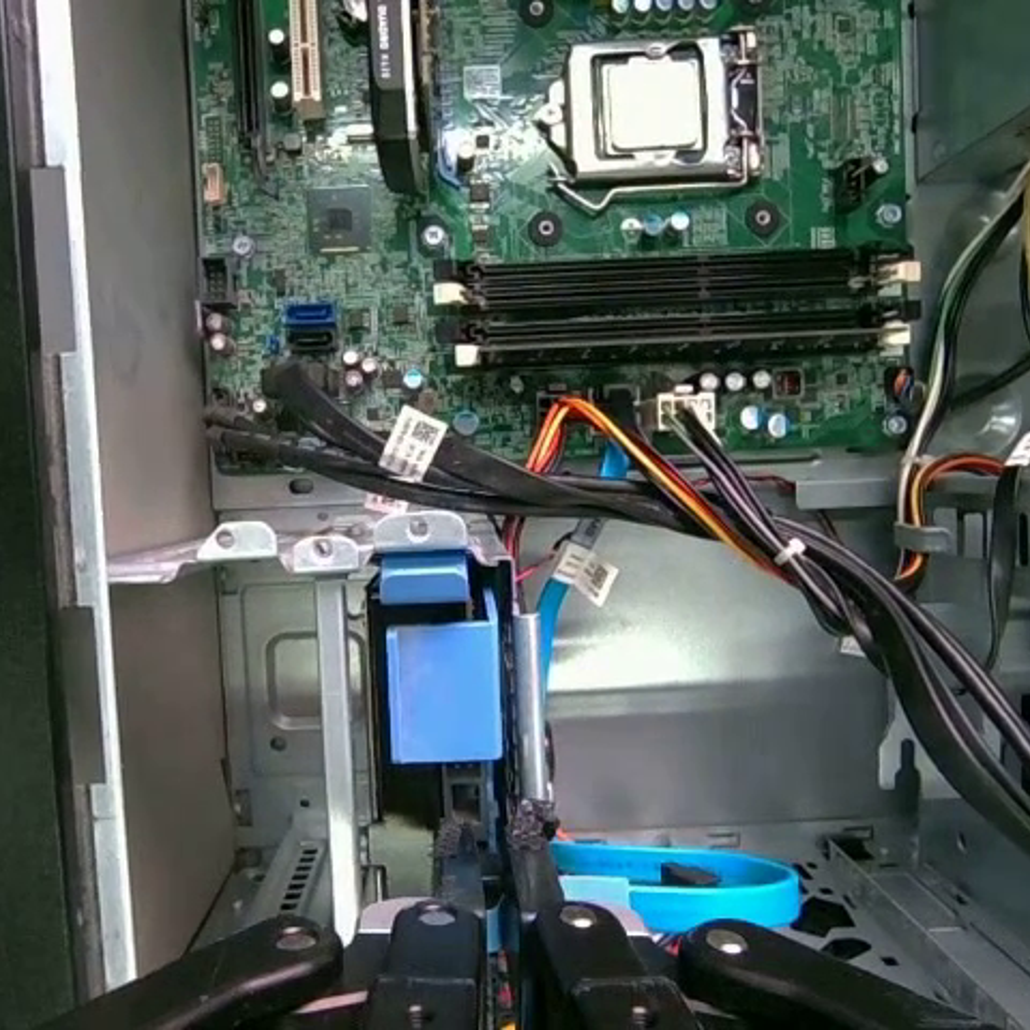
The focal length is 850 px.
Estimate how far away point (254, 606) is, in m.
0.32
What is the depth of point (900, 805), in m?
0.32
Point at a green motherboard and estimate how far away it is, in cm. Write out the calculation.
Location: (301, 213)
Edge pixels: (202, 228), (904, 228)
Size in the image = 904 - 202 = 702 px
True size ~ 24.3 cm
Depth = focal length * true size / size in the image = 850 * 24.3 / 702 = 29.4 cm
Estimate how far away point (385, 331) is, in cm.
29.4
